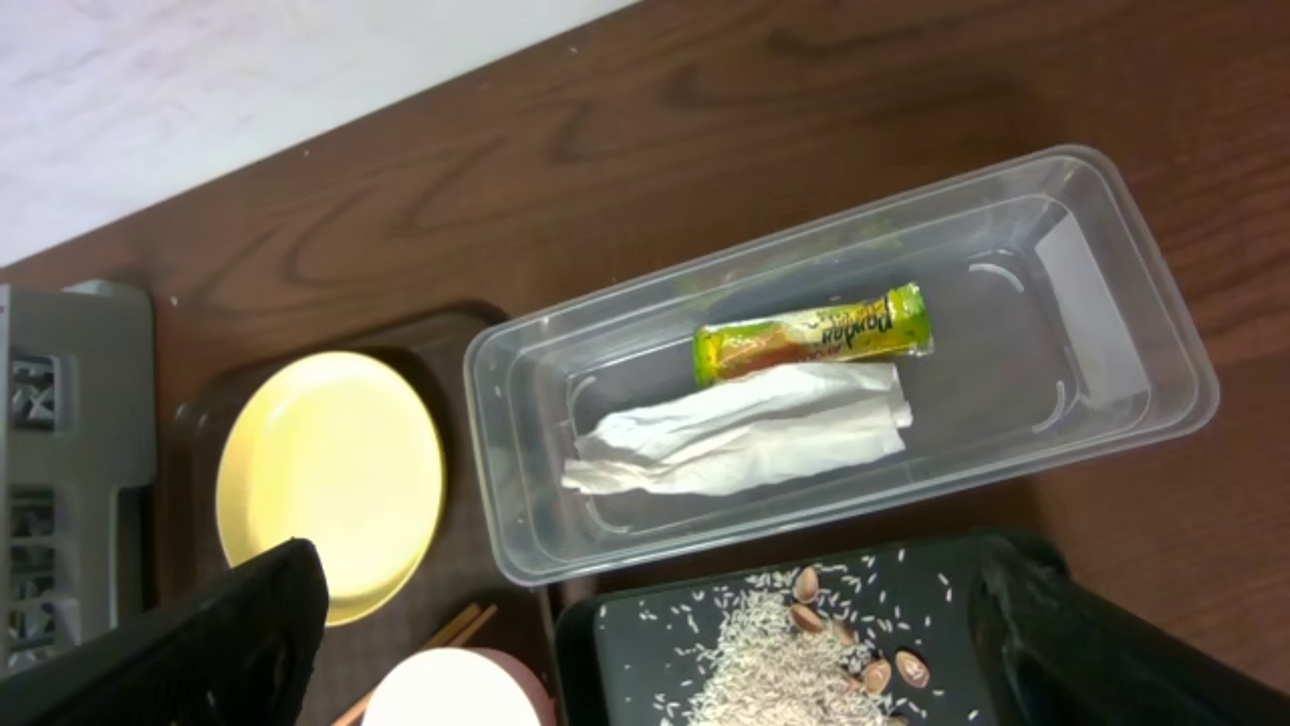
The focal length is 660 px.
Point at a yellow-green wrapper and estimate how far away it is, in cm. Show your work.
Position in the image: (879, 325)
Edges: (694, 351), (926, 317)
Span in pixels = sqrt((926 - 694)**2 + (351 - 317)**2) = 234 px
Physical span ~ 12.9 cm
Distance from the camera = focal length * physical span / span in pixels = 660 * 12.9 / 234 = 36.4 cm
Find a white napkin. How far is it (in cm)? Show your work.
Position in the image: (799, 420)
Edges: (564, 473), (902, 395)
Span in pixels = sqrt((902 - 564)**2 + (473 - 395)**2) = 347 px
Physical span ~ 19.5 cm
Distance from the camera = focal length * physical span / span in pixels = 660 * 19.5 / 347 = 37.1 cm
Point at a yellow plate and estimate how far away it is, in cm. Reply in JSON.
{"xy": [333, 460], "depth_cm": 47.2}
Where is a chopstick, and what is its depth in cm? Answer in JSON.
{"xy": [472, 618], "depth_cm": 42.2}
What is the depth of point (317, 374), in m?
0.47
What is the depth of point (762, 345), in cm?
37.3
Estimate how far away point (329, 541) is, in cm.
46.2
